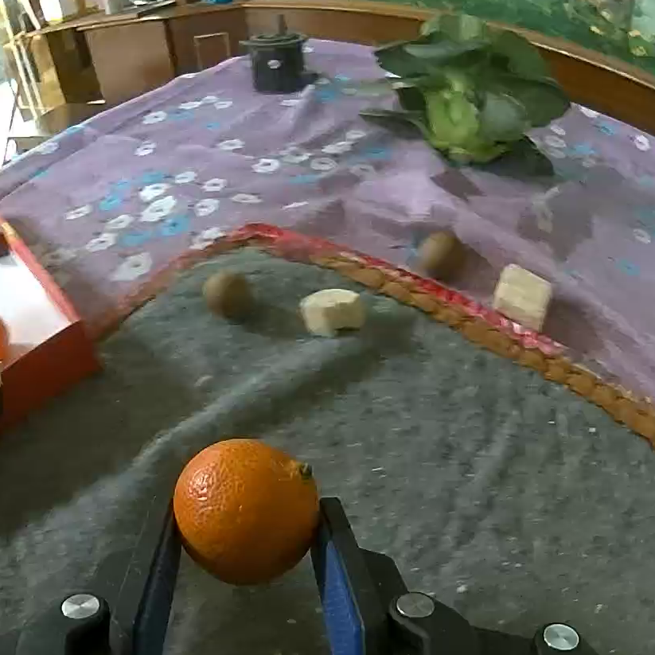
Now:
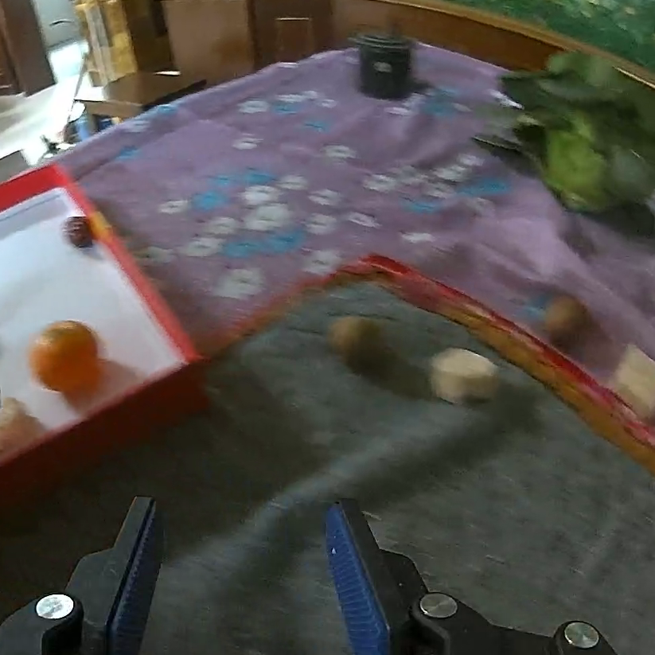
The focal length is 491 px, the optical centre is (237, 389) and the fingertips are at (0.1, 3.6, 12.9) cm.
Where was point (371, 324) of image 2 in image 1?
[240, 277]
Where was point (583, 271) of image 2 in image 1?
[458, 207]
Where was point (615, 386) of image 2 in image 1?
[497, 303]
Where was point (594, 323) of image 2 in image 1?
[470, 251]
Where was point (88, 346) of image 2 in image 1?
out of view
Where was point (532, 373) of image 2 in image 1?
[405, 301]
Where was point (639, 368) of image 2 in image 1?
[518, 282]
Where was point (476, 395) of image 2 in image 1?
[344, 325]
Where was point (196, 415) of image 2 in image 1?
[89, 378]
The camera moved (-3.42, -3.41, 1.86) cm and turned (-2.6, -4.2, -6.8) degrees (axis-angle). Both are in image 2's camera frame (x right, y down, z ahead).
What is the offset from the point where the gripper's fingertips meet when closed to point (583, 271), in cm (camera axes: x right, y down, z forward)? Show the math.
In image 1: (458, 207)
Lens distortion: noticeable, but triangulation still works here
Without the rotation = (458, 207) rotated by (2.6, 4.2, 6.8) degrees = (530, 205)
Parallax in y = 205 - 271 = -66 px
Pixels from centre = 205 - 389 = -184 px
Depth = (focal length * move down - pixels from centre * move ahead) / parallax = (491 * (-3.41) - (-184) * 1.86) / (-66) = (-1674.31 - (-342.24)) / (-66) = -1332.07 / (-66) = 20.2 cm
Right of the camera: about 17.8 cm
Down from the camera: about -6.1 cm
From the fingertips = (right, down, depth) - fingertips = (17.8, -6.1, 20.2) - (0.1, 3.6, 12.9) = (17.7, -9.7, 7.3) cm
Would closing now pinch that exact spot? no
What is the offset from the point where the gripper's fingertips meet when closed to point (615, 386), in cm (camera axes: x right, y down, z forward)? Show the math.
In image 1: (497, 303)
Lens distortion: too large to triangulate
Depth: about 18.8 cm
Right of the camera: about 18.5 cm
Down from the camera: about -0.1 cm
From the fingertips = (right, down, depth) - fingertips = (18.5, -0.1, 18.8) - (0.1, 3.6, 12.9) = (18.4, -3.7, 5.9) cm
Would closing now pinch that exact spot? no
